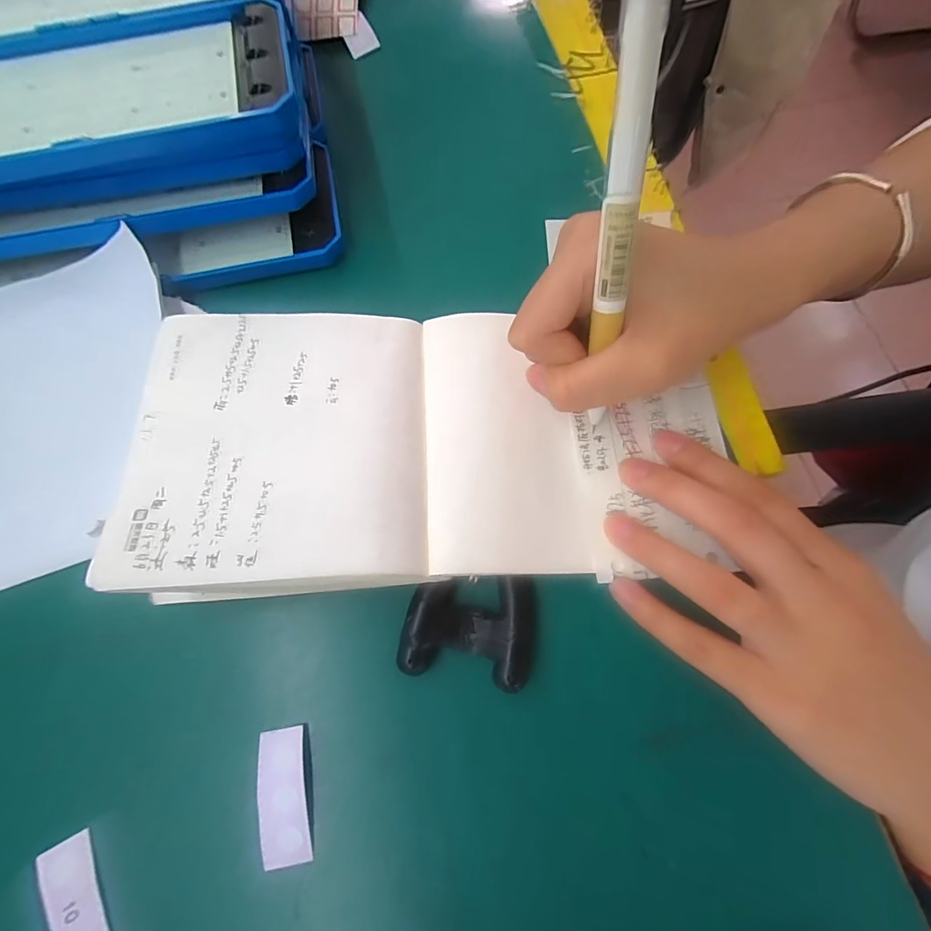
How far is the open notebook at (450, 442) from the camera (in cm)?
19.1
